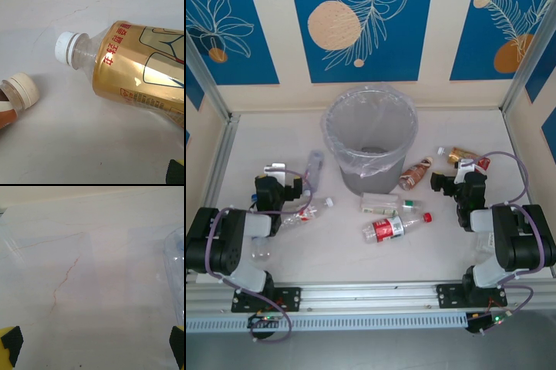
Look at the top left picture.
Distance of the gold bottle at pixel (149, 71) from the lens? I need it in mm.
Around 138 mm
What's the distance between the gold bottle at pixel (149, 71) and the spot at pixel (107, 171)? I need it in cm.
Around 7.7 cm
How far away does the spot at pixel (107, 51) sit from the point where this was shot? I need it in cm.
Around 14.9 cm
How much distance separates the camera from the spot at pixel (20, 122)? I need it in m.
Around 0.185 m
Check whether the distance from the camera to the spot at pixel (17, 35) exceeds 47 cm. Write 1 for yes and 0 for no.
0
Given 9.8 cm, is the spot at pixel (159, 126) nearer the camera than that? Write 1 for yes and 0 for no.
0
